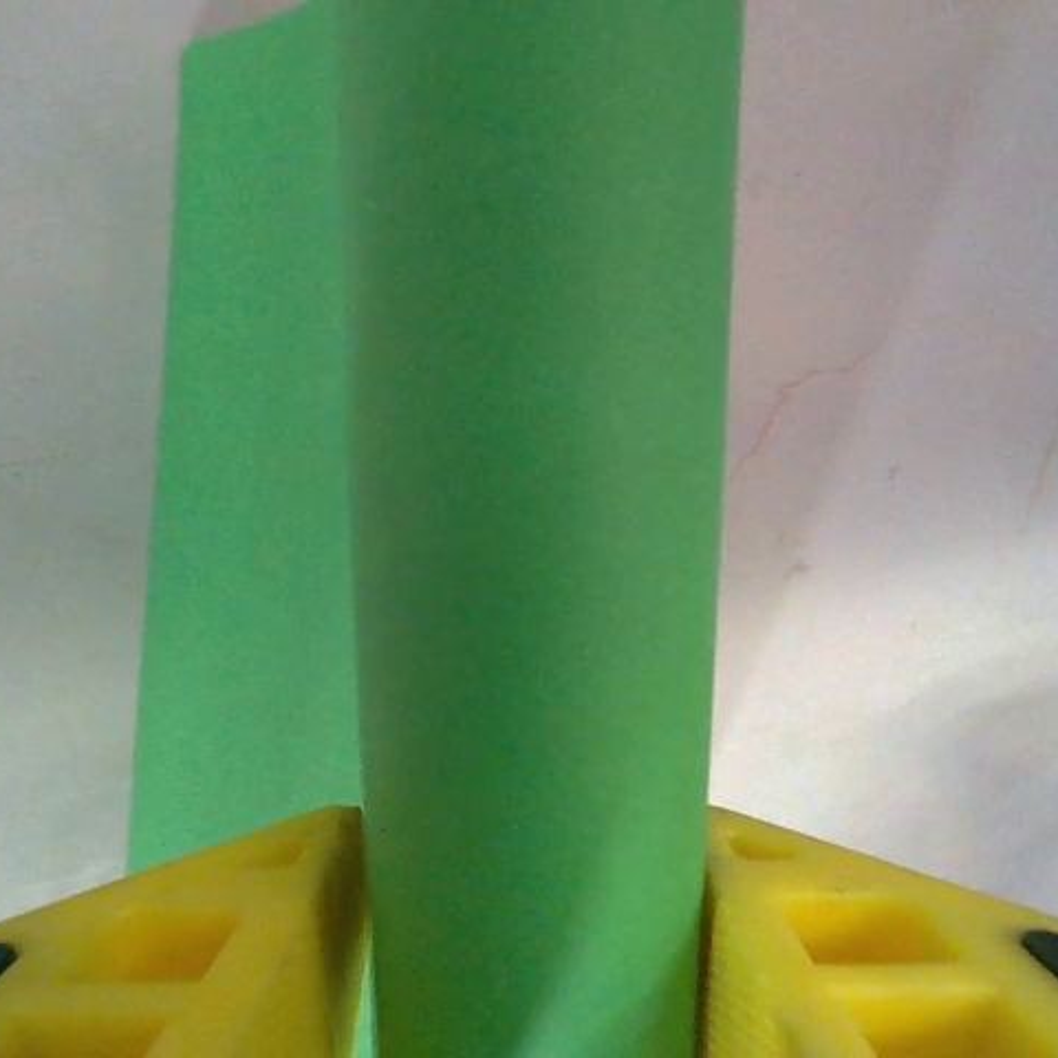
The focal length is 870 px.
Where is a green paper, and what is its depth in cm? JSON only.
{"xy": [541, 144], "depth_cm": 5.1}
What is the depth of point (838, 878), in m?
0.073
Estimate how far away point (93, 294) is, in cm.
11.8
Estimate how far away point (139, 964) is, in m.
0.071
